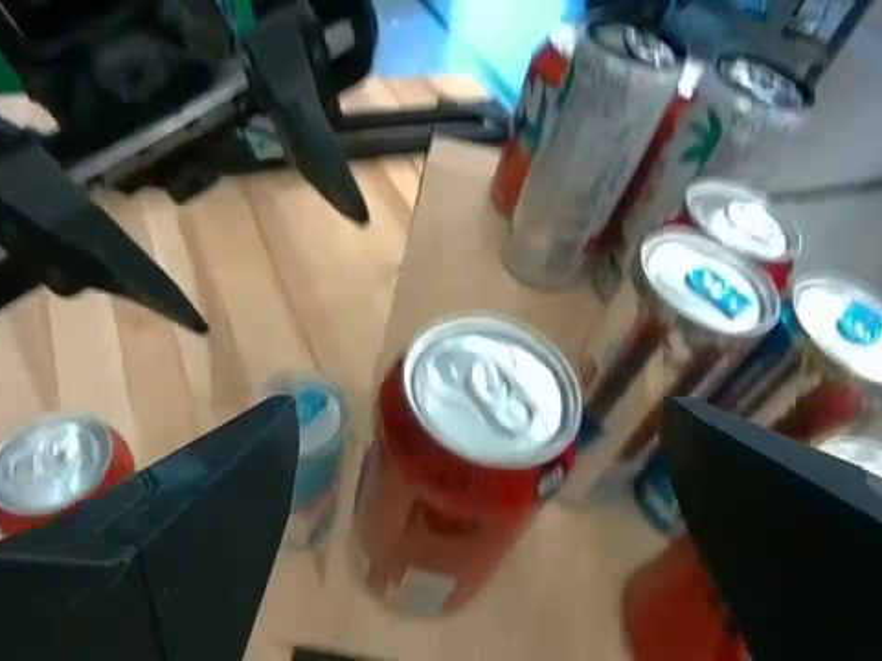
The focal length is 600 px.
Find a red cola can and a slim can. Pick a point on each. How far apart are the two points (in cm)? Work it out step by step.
Red cola can: pixel (726, 210), depth ~ 27.0 cm
Slim can: pixel (629, 63), depth ~ 28.2 cm
Offset across the image ~ 8.3 cm
Depth offset = 28.2 - 27.0 = 1.2 cm
Total distance = sqrt(offset across the image**2 + depth offset**2) = sqrt(8.3**2 + 1.2**2) = 8.4 cm
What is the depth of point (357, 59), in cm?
25.2
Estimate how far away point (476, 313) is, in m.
0.369
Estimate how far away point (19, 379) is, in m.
0.439
